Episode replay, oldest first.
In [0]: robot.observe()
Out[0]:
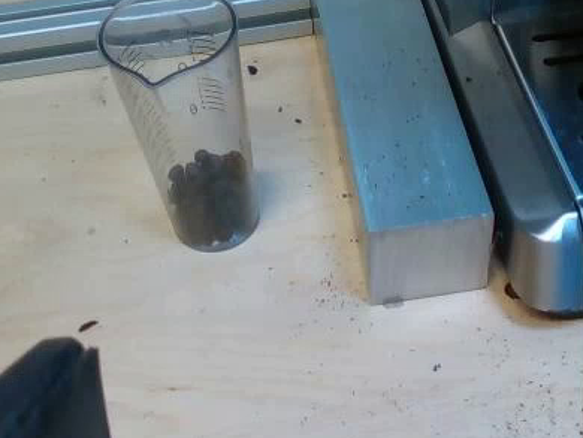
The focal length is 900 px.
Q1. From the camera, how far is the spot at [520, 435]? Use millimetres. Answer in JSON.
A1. {"answer_mm": 342}

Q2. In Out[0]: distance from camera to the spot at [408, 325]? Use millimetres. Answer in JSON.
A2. {"answer_mm": 377}

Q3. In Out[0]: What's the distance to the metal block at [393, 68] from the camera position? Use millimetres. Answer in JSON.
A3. {"answer_mm": 403}

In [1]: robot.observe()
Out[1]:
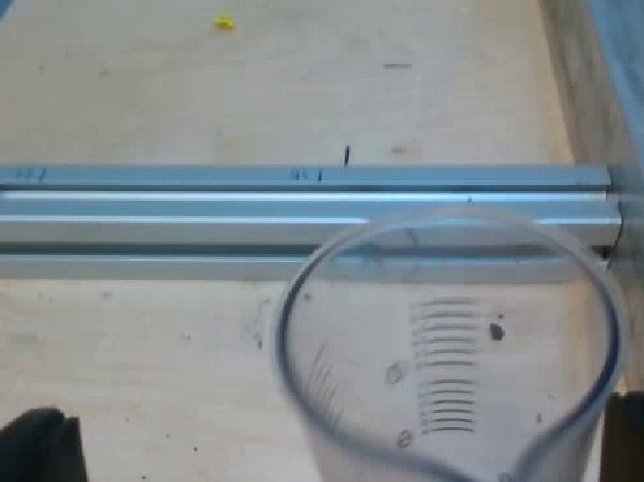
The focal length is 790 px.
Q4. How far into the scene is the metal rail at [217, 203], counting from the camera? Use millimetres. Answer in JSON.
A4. {"answer_mm": 271}

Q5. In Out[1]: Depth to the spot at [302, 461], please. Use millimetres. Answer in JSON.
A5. {"answer_mm": 228}

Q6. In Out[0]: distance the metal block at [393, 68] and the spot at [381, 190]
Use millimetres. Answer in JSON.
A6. {"answer_mm": 73}

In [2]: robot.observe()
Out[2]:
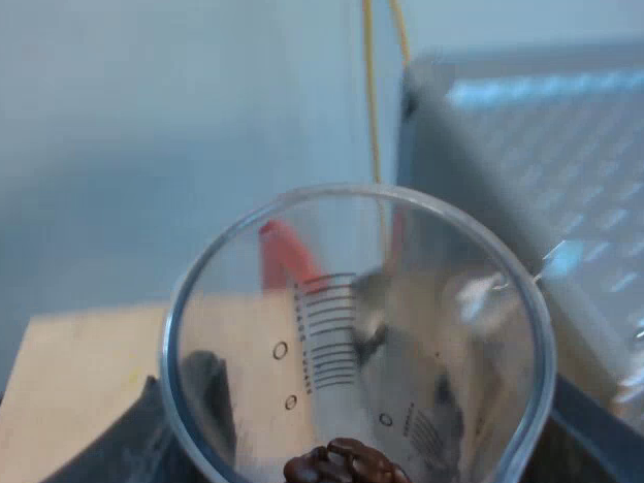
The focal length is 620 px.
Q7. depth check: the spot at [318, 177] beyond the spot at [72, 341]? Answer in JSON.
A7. {"answer": true}

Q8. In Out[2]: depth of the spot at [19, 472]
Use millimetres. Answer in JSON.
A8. {"answer_mm": 521}

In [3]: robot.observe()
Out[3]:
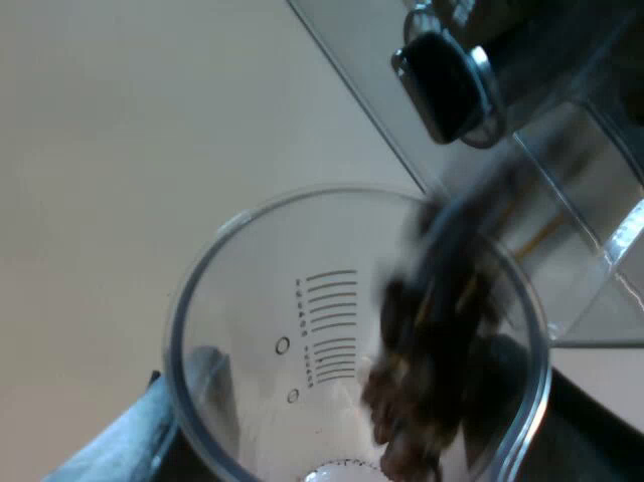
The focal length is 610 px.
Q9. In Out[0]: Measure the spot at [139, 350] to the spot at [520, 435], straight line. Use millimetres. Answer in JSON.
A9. {"answer_mm": 157}

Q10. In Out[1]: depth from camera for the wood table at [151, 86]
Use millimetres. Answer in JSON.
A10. {"answer_mm": 367}

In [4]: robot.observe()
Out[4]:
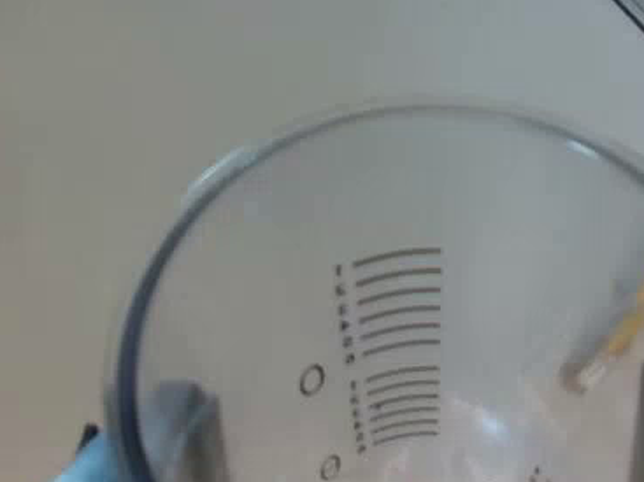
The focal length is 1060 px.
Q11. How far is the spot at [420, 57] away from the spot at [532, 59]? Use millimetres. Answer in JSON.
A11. {"answer_mm": 93}

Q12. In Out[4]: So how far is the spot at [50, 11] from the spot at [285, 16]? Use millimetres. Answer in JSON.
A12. {"answer_mm": 175}

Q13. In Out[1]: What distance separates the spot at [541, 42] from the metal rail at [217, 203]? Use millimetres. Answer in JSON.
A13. {"answer_mm": 196}

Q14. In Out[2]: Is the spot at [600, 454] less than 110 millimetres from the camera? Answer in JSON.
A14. {"answer": true}

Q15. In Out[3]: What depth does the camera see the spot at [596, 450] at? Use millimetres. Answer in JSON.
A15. {"answer_mm": 78}

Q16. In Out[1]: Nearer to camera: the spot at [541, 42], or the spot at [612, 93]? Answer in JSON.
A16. {"answer": "spot at [612, 93]"}

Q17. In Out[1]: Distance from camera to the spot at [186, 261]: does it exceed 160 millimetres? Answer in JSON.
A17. {"answer": true}

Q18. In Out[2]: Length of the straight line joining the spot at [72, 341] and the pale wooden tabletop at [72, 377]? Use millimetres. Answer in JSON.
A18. {"answer_mm": 52}

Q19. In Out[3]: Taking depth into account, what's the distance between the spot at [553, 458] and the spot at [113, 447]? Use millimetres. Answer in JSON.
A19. {"answer_mm": 58}

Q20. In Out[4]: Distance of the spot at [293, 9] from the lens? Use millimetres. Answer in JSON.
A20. {"answer_mm": 825}

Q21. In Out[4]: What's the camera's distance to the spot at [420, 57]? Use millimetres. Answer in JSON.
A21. {"answer_mm": 871}

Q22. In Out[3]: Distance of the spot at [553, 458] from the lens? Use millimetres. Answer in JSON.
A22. {"answer_mm": 78}

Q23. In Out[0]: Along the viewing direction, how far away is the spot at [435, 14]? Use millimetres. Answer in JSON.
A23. {"answer_mm": 425}

